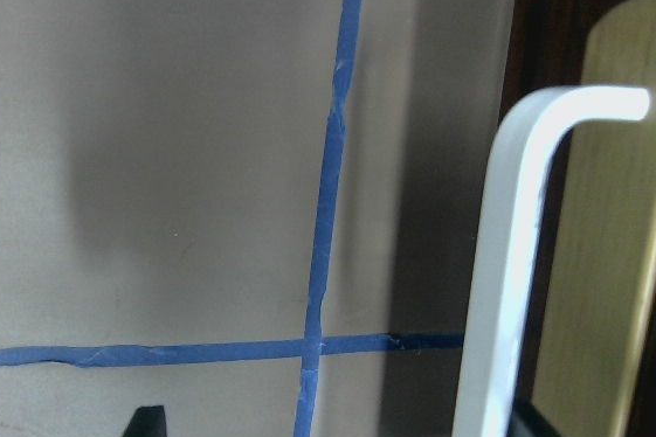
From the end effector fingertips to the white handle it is 11.3 cm.
